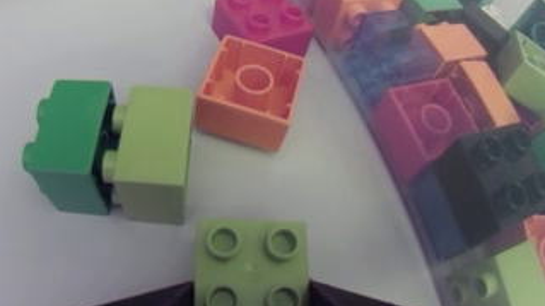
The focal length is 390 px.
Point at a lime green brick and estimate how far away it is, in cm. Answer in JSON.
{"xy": [532, 70], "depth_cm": 6.8}
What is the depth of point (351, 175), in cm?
14.6
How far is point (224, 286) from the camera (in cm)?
9.7
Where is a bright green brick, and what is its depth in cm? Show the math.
Pixel: (250, 252)
Edge pixels: (195, 275), (308, 275)
Size in the image = 308 - 195 = 113 px
True size: about 3.0 cm
Distance = focal length * true size / size in the image = 390 * 3.0 / 113 = 10.4 cm
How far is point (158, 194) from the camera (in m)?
0.104
